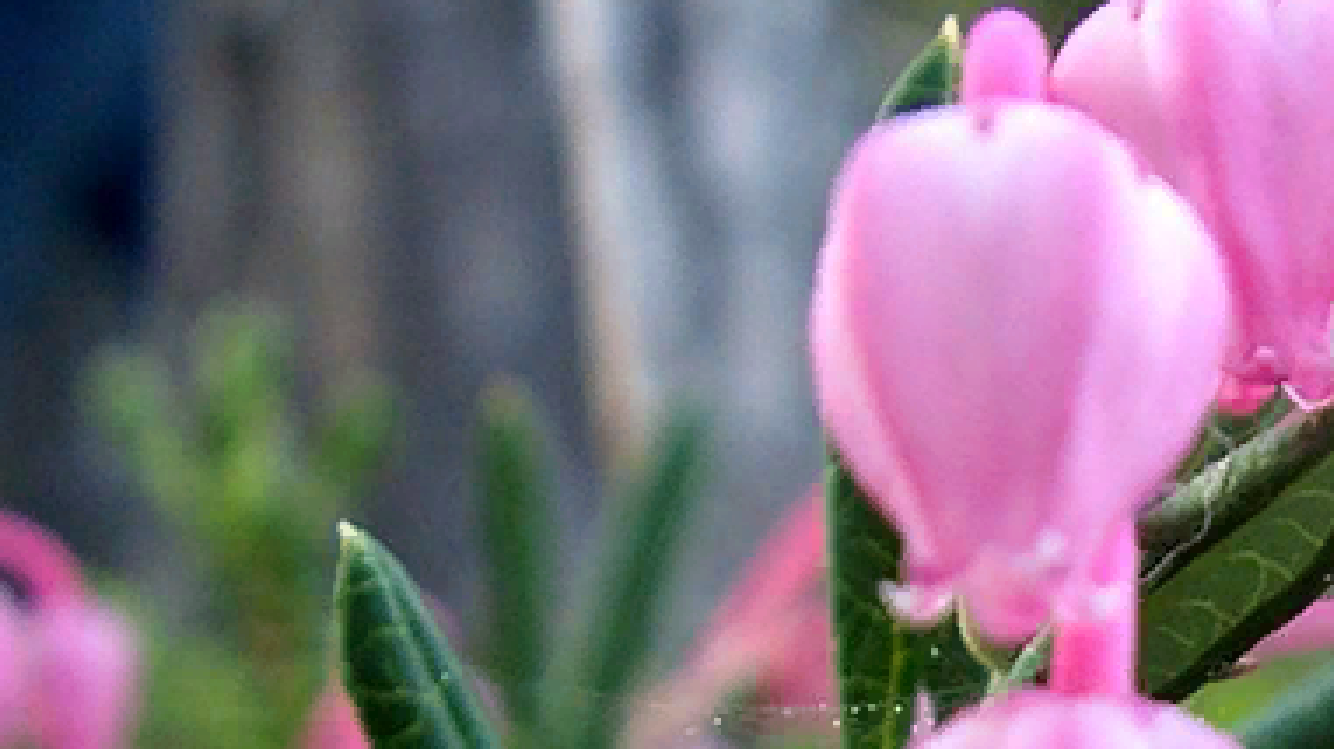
1. Looking at this photo, what's the depth of the drooping flower bell @ <1013, 344>? No need to be exact.
roughly 67 mm
2. From where this photo was taken, how far away is the spot at pixel <968, 544>? No need to be exact.
roughly 67 mm
3. Check whether the distance from the camera to the narrow green leaf @ <873, 554> is below 40 mm.
no
